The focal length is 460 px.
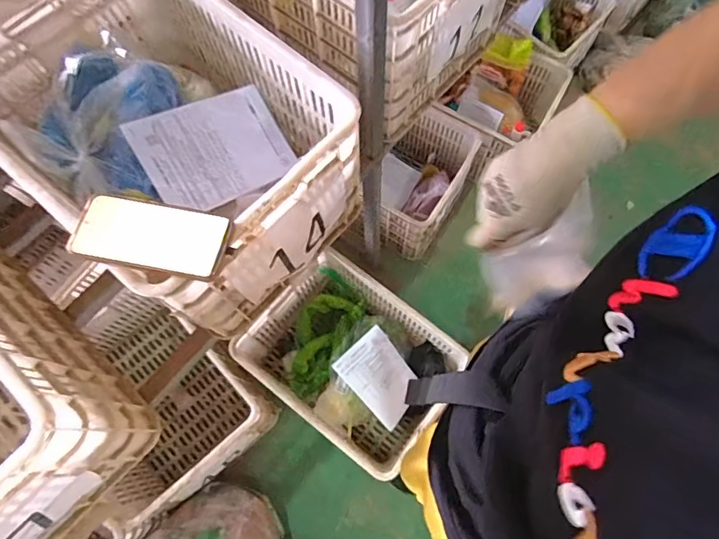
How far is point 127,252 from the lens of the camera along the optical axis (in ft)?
1.672

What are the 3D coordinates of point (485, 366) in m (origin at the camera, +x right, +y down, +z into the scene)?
(0.119, 0.092, 0.426)

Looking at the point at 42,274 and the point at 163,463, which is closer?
the point at 163,463

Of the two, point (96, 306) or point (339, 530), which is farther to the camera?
point (339, 530)

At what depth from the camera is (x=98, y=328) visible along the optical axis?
129.8 centimetres

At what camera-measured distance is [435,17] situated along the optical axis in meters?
0.700

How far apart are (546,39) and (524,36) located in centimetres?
18.9

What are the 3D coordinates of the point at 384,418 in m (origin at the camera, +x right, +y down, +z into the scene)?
(0.062, 0.350, 1.084)

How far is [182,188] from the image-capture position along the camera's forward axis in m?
0.691

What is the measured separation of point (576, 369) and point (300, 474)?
3.960ft

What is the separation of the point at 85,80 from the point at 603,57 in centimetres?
159.4

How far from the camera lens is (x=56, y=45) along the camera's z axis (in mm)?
742

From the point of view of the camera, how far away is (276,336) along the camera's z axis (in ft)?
4.181

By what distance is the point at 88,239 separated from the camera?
0.513 meters

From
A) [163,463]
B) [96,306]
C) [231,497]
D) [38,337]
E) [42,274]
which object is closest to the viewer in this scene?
[38,337]

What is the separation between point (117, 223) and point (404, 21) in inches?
17.42

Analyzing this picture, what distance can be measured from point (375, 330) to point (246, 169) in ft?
1.814

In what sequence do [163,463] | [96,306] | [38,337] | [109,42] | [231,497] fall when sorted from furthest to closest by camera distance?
[163,463] → [231,497] → [96,306] → [109,42] → [38,337]

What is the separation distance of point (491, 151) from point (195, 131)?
2.900ft

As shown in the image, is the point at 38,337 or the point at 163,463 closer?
the point at 38,337

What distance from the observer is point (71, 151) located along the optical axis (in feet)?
2.288

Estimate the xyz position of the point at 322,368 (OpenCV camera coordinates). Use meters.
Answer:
(-0.091, 0.255, 1.201)

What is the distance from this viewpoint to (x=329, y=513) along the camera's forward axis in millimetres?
1233
